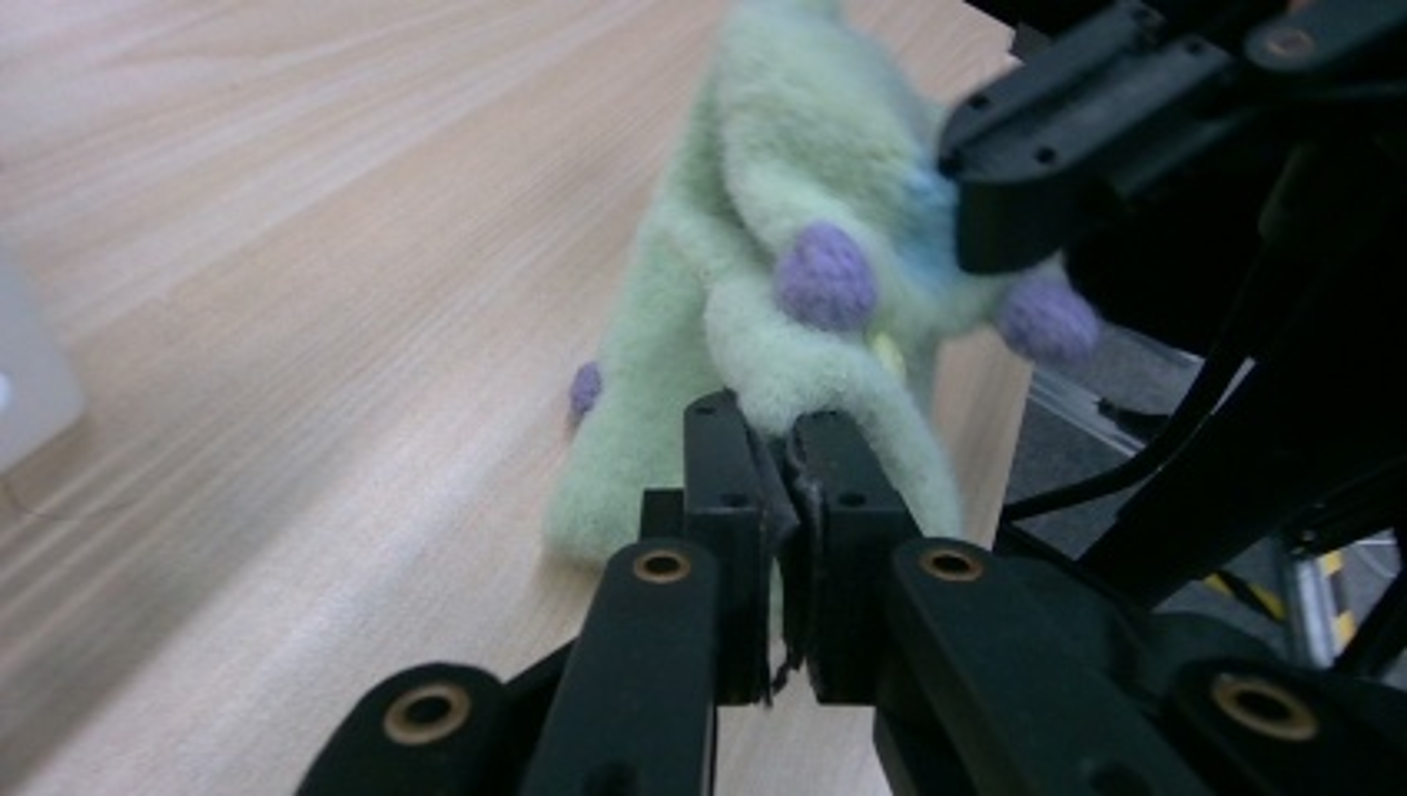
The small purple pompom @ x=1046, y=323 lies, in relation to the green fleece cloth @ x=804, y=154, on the right side of it in the image.
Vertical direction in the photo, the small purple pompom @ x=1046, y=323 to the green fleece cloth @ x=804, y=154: up.
